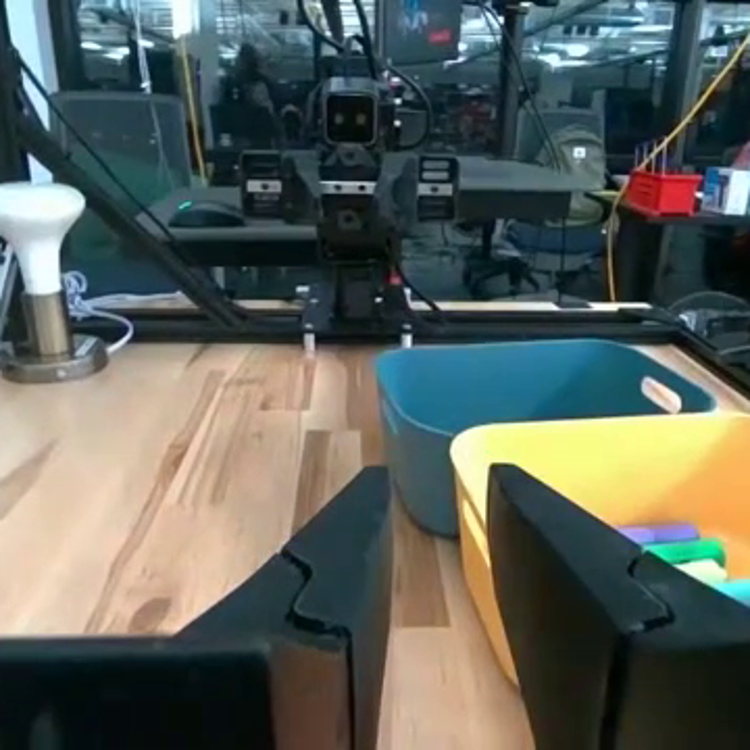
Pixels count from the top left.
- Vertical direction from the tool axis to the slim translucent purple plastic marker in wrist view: down
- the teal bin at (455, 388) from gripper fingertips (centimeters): 40.3
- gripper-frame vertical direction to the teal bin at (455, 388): down
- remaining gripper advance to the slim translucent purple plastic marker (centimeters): 23.1
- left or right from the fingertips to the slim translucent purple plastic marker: right
